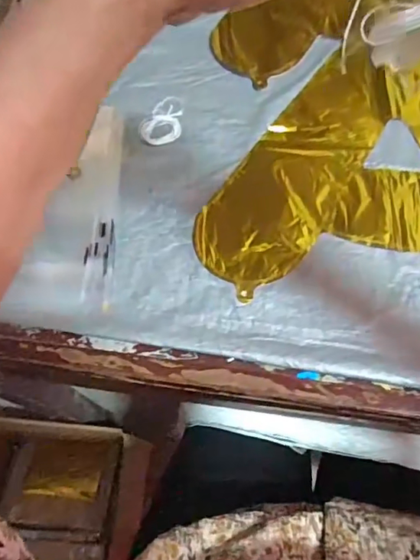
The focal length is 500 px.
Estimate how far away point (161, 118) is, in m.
0.535
